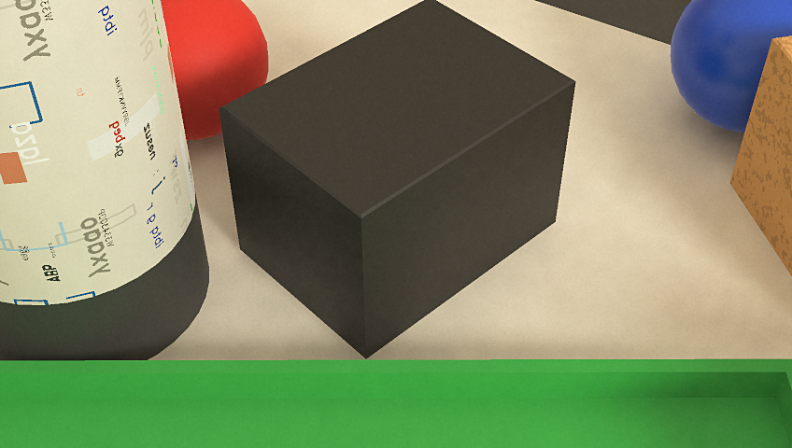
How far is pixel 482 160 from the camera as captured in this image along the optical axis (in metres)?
0.355

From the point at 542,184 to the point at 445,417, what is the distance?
9.7cm

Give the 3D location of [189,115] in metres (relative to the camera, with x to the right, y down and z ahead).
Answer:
(-0.082, -0.043, 0.422)

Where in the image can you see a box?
(397, 168)

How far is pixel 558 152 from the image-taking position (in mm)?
390

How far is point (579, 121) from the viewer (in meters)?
0.464

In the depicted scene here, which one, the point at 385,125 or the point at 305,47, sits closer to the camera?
the point at 385,125

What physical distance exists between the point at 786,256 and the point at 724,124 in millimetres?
67

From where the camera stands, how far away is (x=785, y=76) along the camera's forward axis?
38.0cm

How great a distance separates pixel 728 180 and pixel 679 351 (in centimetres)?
9.6

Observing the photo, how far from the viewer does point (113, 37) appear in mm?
290

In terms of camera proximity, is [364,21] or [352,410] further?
[364,21]

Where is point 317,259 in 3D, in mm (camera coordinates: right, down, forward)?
(-27, 12, 361)

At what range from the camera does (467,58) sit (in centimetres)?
37.9

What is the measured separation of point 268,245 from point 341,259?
48mm

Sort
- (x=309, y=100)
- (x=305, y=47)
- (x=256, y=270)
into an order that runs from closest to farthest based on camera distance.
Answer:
(x=309, y=100), (x=256, y=270), (x=305, y=47)

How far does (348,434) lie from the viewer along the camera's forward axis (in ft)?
1.137

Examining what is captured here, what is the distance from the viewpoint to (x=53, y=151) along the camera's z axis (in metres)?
0.297
